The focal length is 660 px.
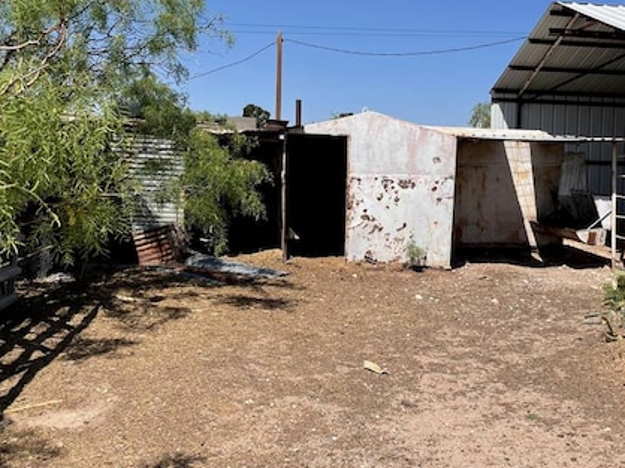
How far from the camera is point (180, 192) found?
978 centimetres

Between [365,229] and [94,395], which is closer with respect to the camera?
[94,395]

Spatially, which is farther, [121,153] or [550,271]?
[550,271]

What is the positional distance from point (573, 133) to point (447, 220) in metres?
8.90

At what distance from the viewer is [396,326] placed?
8109 millimetres

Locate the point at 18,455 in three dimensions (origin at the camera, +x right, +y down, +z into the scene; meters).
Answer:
(-1.83, 1.38, 4.43)

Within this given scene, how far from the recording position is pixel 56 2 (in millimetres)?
6786

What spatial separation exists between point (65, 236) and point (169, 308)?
2.14 m

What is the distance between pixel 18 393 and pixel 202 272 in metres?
5.71

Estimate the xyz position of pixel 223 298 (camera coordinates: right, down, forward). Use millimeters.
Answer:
(-1199, 871, 9280)

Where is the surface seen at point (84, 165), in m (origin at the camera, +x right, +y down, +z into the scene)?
(-1.94, -0.59, 5.87)

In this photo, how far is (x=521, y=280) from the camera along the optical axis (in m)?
10.9

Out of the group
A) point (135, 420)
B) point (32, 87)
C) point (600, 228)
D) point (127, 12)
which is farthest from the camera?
point (600, 228)

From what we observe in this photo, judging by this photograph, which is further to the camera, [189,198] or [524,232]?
[524,232]

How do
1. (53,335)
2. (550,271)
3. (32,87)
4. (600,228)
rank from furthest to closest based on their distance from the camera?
1. (600,228)
2. (550,271)
3. (53,335)
4. (32,87)

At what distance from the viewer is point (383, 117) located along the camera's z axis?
11.8 metres

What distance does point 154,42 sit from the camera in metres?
9.13

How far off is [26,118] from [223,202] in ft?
24.6

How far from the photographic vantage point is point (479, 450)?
4.39 meters

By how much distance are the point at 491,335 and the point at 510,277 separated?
12.3 ft

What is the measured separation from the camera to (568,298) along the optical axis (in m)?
9.60

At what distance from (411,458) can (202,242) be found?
10.0m

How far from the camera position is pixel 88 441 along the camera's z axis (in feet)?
15.2
